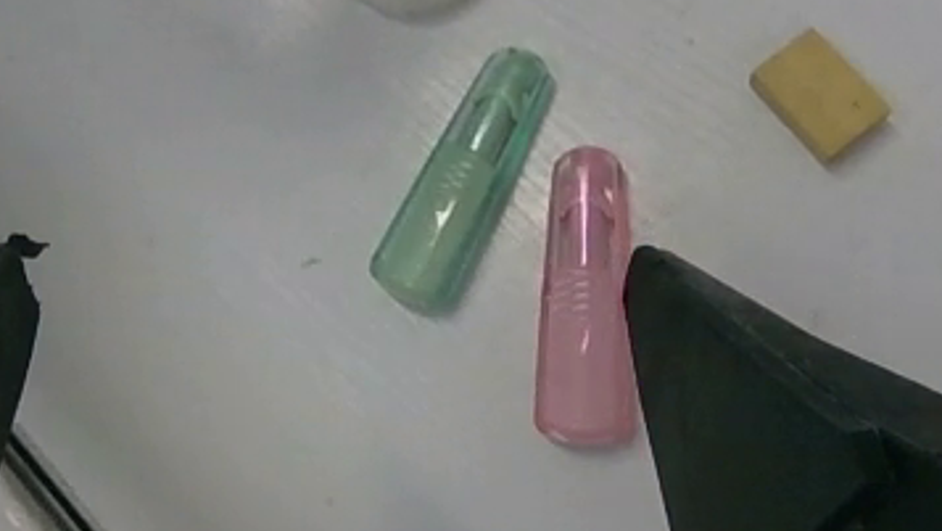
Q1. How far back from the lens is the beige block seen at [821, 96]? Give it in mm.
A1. It's 287 mm away.

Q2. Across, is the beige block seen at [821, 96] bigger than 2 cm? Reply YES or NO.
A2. YES

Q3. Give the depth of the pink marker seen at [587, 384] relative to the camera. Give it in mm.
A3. Around 285 mm.

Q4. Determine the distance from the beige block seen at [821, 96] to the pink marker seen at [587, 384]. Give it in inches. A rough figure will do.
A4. I get 4 in.

